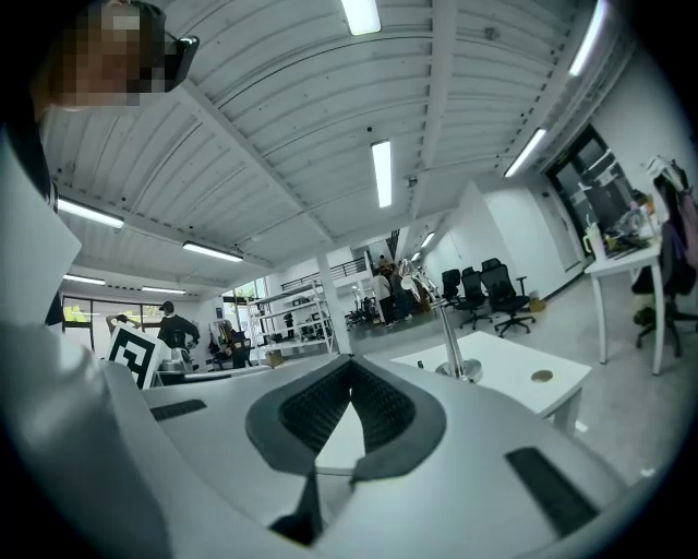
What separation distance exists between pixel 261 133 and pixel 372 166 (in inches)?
60.10

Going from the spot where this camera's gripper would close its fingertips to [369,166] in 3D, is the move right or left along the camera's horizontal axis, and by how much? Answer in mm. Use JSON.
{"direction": "right", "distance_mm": 273}

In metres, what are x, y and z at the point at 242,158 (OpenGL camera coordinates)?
(-1.132, 1.225, -1.331)

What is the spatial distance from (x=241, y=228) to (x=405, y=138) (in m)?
2.978

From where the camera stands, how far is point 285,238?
11.236 ft

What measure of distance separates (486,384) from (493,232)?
3571 mm

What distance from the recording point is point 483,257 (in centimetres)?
313.5

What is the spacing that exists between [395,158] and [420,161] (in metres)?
0.458

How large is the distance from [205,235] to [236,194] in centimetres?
119.5

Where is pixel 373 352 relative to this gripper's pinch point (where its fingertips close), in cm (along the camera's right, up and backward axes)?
(52.4, -168.0, -343.3)

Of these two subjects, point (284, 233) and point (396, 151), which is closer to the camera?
point (396, 151)

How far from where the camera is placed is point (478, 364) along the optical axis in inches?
15.28

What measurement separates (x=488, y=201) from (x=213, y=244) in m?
5.452

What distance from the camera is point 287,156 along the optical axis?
164.3 cm

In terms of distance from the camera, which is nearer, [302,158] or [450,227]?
[302,158]

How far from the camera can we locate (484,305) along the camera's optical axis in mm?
3027

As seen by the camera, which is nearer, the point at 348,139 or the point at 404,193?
the point at 348,139

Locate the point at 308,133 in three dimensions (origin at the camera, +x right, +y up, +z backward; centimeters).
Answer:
(-46.3, 154.2, -143.7)

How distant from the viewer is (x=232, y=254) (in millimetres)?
2712

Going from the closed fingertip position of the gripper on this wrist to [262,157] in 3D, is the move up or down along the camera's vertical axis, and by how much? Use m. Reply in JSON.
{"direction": "up", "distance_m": 1.407}

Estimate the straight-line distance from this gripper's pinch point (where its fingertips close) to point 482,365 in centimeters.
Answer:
58.4

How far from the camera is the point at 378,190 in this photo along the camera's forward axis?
6.913ft

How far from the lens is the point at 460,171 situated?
2.511 meters

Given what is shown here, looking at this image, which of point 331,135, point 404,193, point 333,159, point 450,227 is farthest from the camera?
point 450,227

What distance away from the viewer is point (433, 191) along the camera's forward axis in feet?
9.904

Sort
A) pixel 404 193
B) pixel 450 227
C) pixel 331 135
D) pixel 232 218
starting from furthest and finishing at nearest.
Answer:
1. pixel 450 227
2. pixel 404 193
3. pixel 232 218
4. pixel 331 135

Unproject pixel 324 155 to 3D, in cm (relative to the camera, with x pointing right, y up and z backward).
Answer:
(-32.8, 150.0, -178.3)
